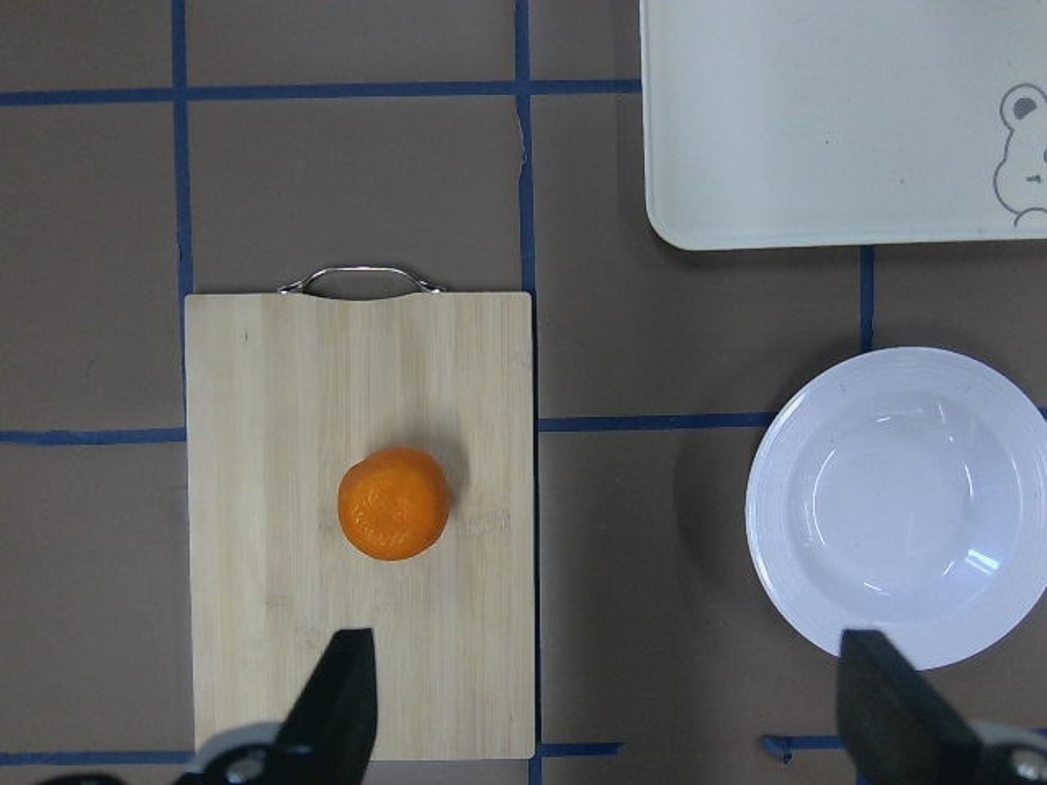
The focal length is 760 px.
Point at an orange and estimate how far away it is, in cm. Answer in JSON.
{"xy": [395, 497], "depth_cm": 47.0}
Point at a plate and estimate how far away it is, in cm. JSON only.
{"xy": [895, 507], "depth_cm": 54.5}
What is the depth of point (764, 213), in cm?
53.5
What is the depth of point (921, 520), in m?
0.545
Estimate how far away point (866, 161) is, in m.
0.534
